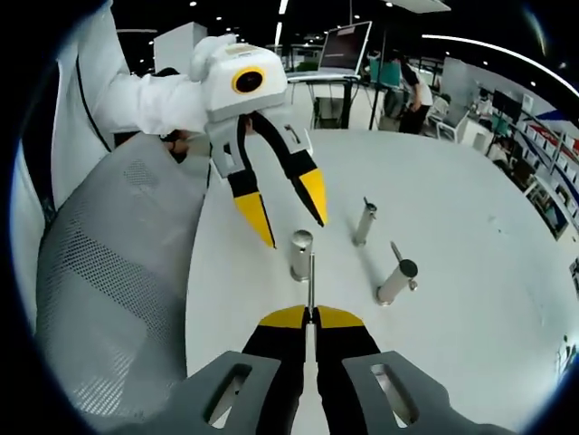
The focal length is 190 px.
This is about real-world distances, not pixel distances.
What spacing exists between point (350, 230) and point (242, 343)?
19.3cm

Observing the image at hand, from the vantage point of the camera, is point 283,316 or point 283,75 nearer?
point 283,316

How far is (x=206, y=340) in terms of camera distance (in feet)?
0.492

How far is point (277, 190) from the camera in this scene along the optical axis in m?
0.316

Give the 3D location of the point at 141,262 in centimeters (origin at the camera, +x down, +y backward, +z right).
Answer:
(5.0, -17.5, -19.9)

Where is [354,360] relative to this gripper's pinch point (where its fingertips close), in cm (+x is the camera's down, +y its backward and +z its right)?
(-1.1, 7.0, 1.5)

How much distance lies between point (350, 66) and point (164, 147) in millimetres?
640

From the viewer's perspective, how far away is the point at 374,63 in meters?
1.277

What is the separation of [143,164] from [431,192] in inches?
20.18

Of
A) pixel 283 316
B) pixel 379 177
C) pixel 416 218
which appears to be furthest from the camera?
pixel 379 177

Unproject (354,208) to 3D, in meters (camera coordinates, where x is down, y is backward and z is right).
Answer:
(-0.020, -0.287, 0.082)

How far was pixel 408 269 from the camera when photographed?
0.141 meters

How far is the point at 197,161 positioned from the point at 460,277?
0.994m

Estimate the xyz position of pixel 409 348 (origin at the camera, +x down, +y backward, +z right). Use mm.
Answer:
(130, -143, 112)

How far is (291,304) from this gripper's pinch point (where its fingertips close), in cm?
6.5

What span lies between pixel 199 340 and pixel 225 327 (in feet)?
0.111

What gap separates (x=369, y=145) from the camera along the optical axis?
46.8 cm

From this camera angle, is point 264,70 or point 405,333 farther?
point 405,333

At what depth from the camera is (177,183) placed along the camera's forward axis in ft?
0.856

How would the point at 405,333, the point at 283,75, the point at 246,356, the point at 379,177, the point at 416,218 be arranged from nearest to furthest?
the point at 246,356 → the point at 283,75 → the point at 405,333 → the point at 416,218 → the point at 379,177

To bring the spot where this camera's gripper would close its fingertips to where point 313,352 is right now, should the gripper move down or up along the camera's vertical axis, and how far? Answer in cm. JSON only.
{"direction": "down", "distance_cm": 5.9}

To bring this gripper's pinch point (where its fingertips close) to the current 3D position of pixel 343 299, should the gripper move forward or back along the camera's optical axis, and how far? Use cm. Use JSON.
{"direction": "forward", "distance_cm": 6.3}

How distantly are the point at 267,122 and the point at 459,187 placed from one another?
0.470 meters

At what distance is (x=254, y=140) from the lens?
477 mm

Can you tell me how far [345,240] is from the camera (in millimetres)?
244

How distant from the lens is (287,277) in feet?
0.679

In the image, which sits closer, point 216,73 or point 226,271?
point 216,73
